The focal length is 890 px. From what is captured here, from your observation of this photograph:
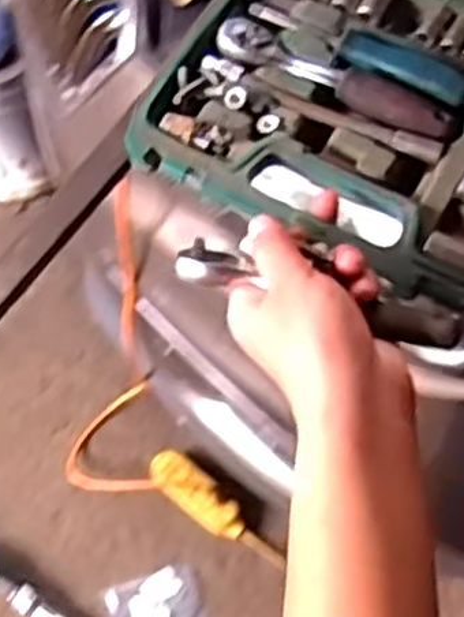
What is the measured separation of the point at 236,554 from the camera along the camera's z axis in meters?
1.460

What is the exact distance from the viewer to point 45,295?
64.56 inches

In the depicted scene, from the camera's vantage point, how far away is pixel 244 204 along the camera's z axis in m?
0.487

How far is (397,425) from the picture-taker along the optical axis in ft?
1.285

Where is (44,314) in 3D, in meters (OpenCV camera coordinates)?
(-0.348, 0.011, 1.632)

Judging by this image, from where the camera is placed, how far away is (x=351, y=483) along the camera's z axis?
1.207 ft

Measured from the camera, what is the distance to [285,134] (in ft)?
1.675

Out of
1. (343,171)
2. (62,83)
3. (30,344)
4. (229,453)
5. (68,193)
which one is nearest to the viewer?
(343,171)

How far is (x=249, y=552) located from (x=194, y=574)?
96mm

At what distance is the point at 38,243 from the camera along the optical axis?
2.474 feet

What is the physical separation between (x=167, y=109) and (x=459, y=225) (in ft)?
0.583

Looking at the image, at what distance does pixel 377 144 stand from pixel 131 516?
112.0cm

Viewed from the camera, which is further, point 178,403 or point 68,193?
point 178,403

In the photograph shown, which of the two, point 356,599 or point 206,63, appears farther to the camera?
point 206,63

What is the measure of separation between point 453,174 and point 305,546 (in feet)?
0.743

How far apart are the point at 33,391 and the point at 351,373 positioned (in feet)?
4.192

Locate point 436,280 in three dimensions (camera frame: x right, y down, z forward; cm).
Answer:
(10.5, -1.4, 46.3)

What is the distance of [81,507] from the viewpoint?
1.494 meters

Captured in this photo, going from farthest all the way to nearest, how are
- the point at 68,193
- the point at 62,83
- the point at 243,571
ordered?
the point at 243,571 > the point at 62,83 > the point at 68,193

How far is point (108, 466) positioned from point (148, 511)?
10.8 centimetres

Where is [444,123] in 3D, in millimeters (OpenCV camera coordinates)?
(119, -104, 504)

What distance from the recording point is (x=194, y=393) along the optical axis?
1.107 m
